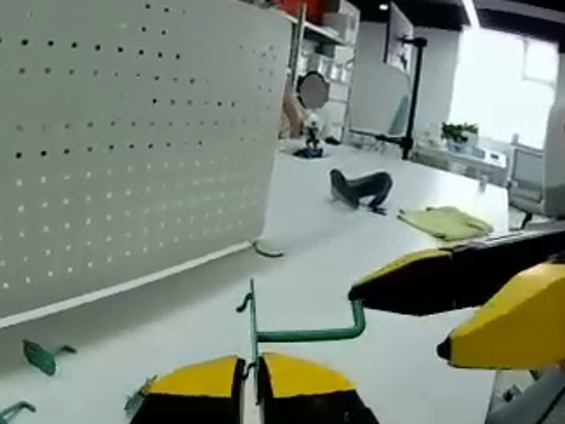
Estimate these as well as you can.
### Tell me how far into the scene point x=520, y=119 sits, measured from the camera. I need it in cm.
444.7

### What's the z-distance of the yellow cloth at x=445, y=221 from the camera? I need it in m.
0.889

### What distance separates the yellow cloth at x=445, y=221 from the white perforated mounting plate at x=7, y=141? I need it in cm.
92.4

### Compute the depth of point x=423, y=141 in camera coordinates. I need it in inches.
130.8

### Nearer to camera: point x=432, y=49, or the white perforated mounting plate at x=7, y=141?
white perforated mounting plate at x=7, y=141

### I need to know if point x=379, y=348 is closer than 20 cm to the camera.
no

